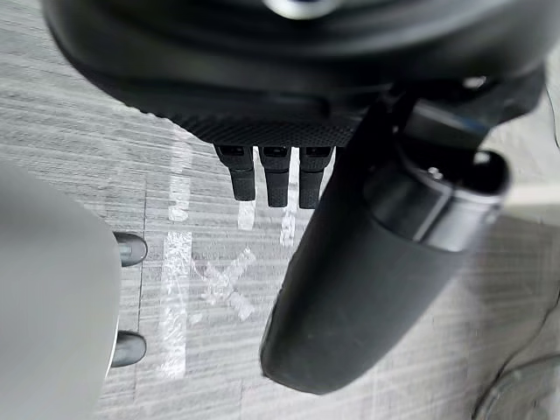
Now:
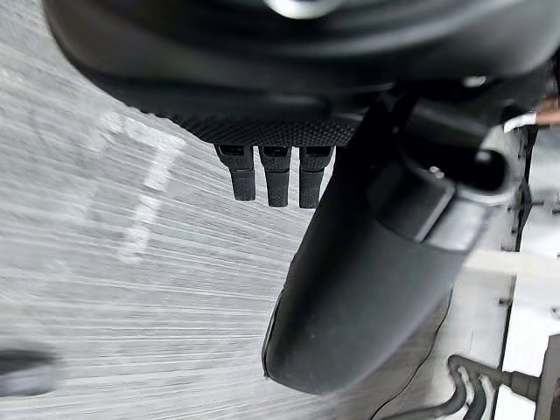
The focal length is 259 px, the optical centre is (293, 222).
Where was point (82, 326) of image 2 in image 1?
[268, 298]
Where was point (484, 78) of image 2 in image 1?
on the gripper
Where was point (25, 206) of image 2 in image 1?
[221, 218]
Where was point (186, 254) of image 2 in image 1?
hidden
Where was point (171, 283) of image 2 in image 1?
hidden
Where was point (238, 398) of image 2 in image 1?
hidden
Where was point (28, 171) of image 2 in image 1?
[217, 192]
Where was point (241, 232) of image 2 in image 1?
hidden
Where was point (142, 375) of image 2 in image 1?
hidden
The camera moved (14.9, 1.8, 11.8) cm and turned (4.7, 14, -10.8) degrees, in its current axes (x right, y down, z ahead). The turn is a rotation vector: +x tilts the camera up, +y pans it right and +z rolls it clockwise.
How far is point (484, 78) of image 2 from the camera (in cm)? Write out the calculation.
Match in image 1: it moves with the camera, so can't triangulate
Depth ≈ 4.3 cm
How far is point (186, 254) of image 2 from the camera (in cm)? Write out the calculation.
Match in image 1: hidden, so can't triangulate
Depth ≈ 63.3 cm
